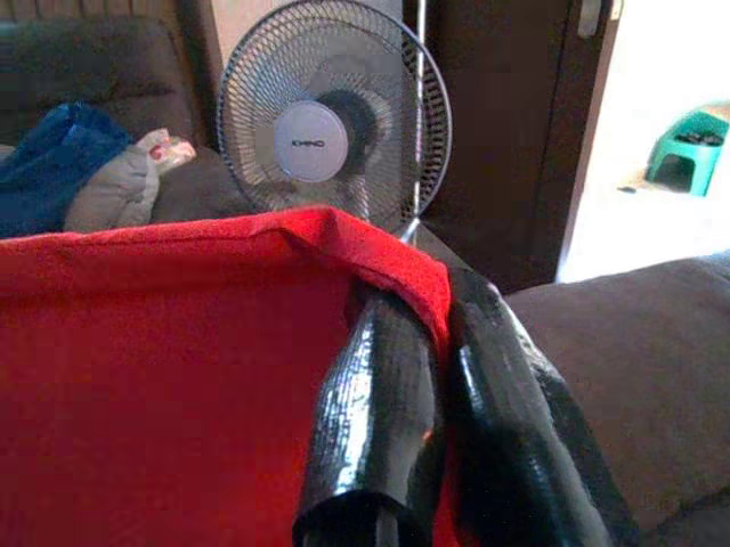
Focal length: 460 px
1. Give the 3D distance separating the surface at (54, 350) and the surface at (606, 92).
1.242m
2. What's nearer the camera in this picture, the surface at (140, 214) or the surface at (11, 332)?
The surface at (11, 332)
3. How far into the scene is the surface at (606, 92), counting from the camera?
1.086m
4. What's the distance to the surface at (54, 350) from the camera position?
0.118m
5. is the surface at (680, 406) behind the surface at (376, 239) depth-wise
Yes
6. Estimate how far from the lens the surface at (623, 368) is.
0.472m
